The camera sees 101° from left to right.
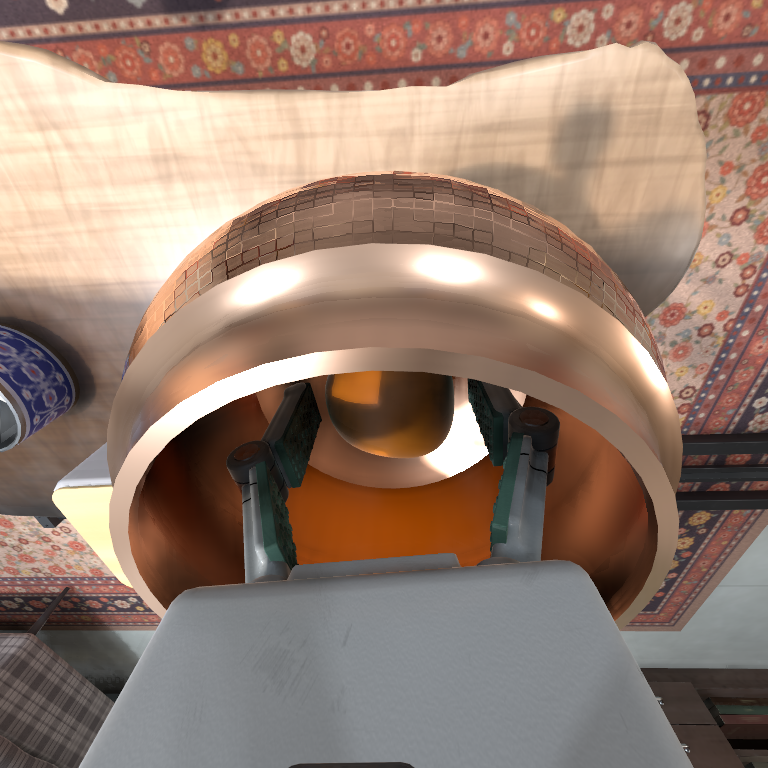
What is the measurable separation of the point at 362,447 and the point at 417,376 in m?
0.04

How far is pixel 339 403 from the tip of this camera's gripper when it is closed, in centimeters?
2.7

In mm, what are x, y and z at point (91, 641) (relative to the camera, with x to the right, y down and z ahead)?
(-1406, 1238, 1517)

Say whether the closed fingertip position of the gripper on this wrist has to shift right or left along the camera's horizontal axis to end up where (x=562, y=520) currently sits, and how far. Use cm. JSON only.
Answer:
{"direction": "right", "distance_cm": 7.6}

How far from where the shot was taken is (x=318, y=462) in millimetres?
195

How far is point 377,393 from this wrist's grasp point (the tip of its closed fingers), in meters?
0.03

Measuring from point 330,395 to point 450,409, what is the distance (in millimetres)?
57

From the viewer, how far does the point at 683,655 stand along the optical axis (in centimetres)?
145.8

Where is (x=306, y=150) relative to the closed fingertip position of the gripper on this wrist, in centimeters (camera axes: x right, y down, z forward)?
(-5.7, -17.0, 6.1)

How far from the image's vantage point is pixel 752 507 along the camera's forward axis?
3.043 feet

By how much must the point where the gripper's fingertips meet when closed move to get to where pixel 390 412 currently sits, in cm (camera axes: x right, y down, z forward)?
(0.0, 0.4, -2.5)

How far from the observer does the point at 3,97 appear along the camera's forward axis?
209mm

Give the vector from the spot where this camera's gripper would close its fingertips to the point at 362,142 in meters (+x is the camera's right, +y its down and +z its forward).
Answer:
(-0.018, -0.174, 0.059)

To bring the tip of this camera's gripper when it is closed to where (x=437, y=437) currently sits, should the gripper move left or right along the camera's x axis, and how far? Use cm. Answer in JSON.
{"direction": "right", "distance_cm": 2.2}

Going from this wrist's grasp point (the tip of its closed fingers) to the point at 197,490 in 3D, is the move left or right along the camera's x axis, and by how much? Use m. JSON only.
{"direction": "left", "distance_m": 0.083}

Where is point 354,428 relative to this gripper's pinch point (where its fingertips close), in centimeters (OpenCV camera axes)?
(-1.6, 1.2, -1.7)

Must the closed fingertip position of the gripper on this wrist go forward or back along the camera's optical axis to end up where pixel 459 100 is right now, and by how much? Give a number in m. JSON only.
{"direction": "forward", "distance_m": 0.047}

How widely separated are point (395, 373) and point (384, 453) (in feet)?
0.13

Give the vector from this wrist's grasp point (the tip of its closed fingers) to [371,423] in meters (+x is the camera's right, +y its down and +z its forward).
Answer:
(-0.008, 0.009, -0.022)

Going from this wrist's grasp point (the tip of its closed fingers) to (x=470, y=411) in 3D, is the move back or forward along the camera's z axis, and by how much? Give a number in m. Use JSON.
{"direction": "forward", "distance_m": 0.027}
